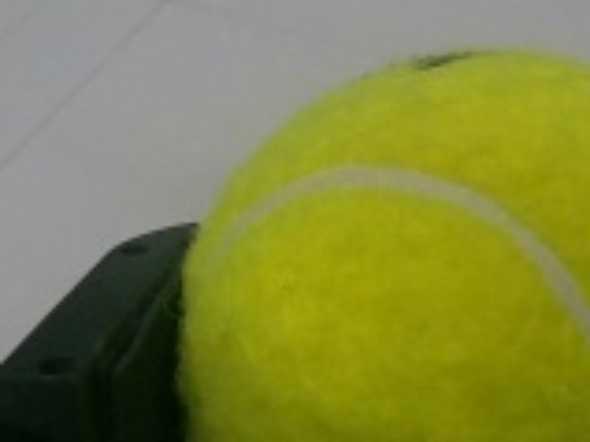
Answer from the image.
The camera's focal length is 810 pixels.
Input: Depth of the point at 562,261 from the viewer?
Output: about 0.050 m
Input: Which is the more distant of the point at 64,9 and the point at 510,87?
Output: the point at 64,9
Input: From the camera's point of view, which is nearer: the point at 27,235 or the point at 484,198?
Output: the point at 484,198
